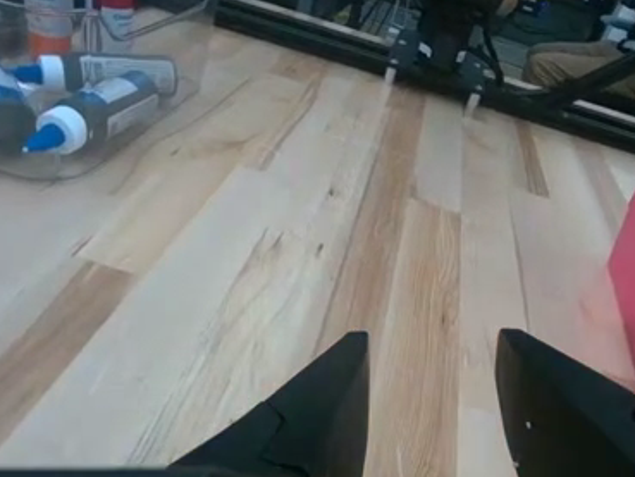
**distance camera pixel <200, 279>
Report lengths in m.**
Approximately 0.317 m

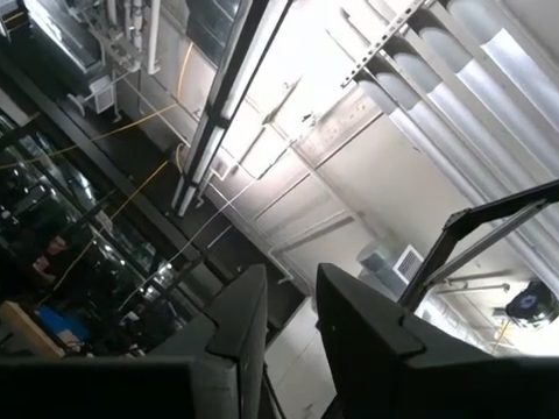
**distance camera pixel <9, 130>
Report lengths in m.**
Approximately 3.682 m

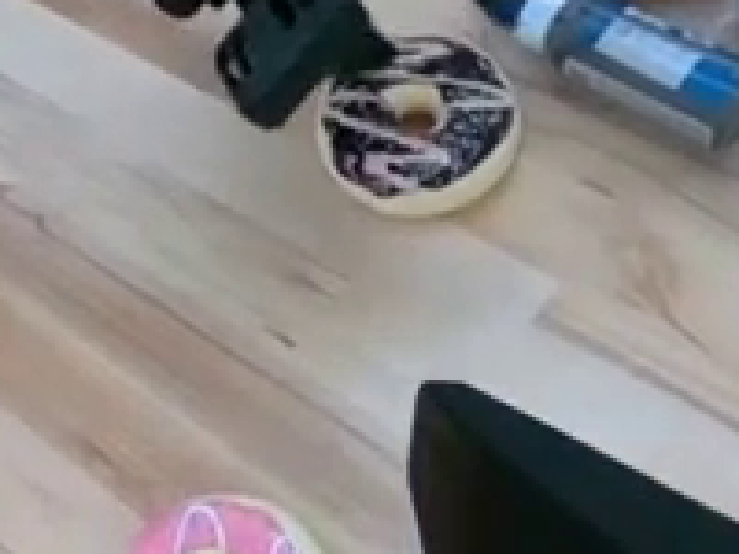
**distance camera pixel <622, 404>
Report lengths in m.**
Approximately 0.487 m

